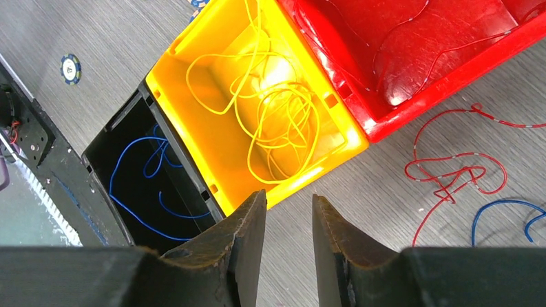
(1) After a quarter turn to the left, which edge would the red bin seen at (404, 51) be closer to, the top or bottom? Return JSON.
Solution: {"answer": "top"}
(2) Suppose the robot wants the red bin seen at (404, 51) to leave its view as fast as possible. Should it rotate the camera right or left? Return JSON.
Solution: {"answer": "left"}
